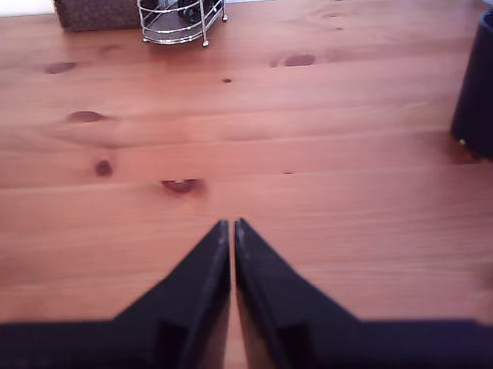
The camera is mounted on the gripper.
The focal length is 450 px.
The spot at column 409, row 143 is 0mm above the table.
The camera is 240mm above the table.
